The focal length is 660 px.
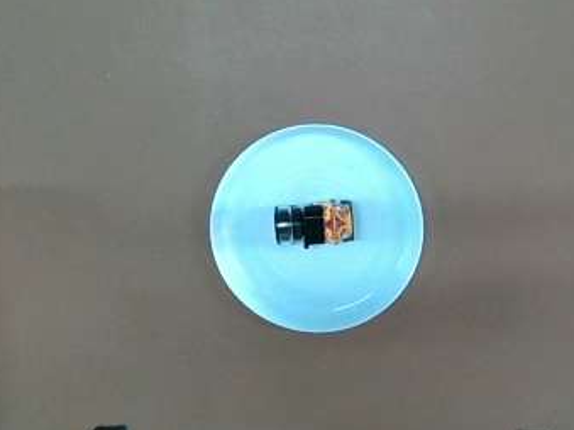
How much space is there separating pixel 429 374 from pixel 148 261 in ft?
0.91

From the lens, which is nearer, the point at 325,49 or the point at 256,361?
the point at 325,49

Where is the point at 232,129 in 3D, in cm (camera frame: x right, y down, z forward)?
(-4.6, -7.4, 58.0)

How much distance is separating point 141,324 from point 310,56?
0.940 ft

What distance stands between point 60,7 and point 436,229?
0.37 meters

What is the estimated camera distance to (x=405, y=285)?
1.867ft

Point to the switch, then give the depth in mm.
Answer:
(317, 224), 555 mm

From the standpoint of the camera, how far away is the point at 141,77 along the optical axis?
22.84 inches

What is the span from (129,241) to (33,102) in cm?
14.4

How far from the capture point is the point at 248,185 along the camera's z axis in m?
0.58

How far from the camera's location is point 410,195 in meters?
0.56

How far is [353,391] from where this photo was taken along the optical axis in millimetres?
612

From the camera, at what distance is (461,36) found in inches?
21.43

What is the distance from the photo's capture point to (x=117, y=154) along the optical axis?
1.953 feet

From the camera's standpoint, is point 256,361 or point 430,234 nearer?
point 430,234

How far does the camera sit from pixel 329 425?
620 mm

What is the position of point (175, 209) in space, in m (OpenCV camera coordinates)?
(-0.097, -0.005, 0.599)
